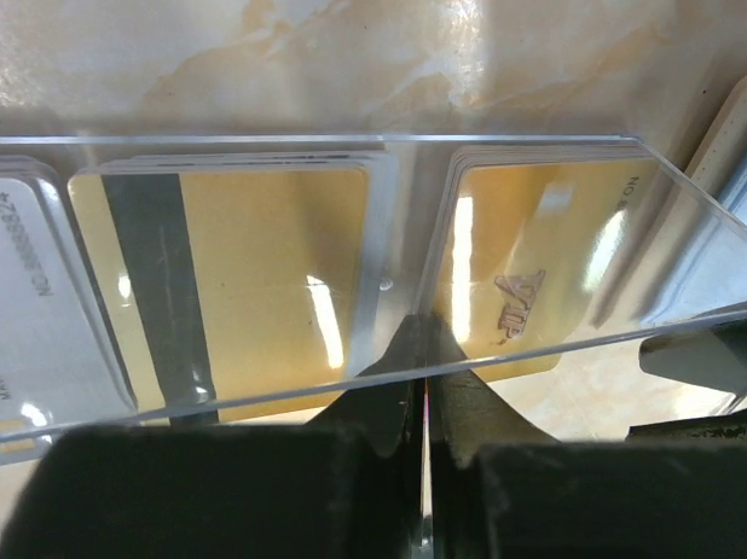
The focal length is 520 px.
Q: How far does the white VIP card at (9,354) sit from the gripper fingertips in inches?
A: About 4in straight-line.
